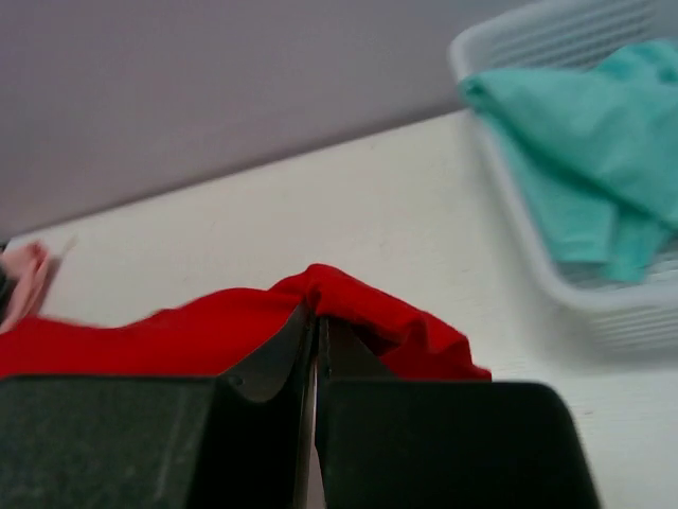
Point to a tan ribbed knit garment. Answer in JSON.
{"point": null}

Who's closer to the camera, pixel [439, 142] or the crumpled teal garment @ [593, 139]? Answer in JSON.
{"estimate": "crumpled teal garment @ [593, 139]"}

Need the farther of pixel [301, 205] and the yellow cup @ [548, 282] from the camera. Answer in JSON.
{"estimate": null}

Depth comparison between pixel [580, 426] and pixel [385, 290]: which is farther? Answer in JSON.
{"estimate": "pixel [385, 290]"}

